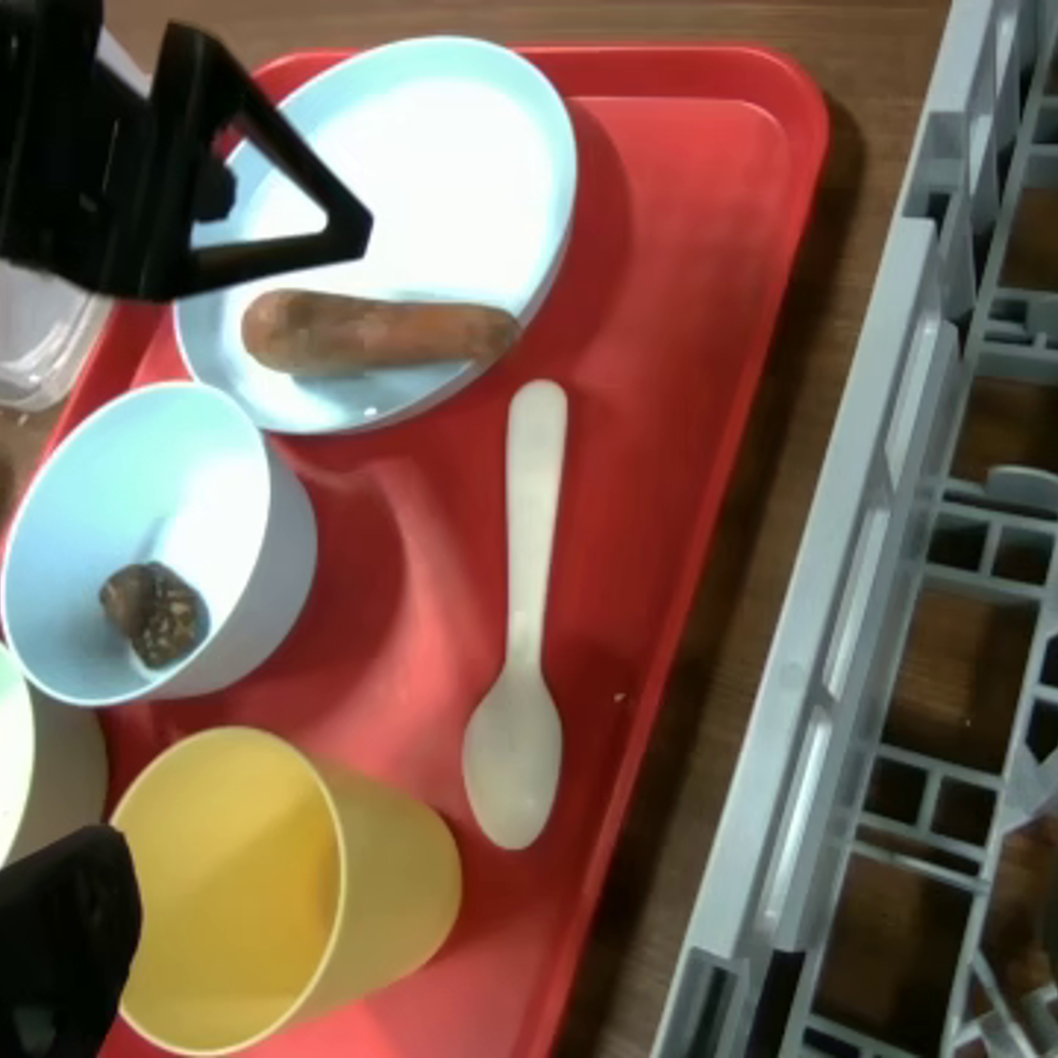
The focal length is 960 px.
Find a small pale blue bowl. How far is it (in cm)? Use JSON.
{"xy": [166, 486], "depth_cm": 37.1}
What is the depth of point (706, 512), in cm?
29.3
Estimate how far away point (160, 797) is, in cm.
24.9
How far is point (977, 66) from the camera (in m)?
0.221
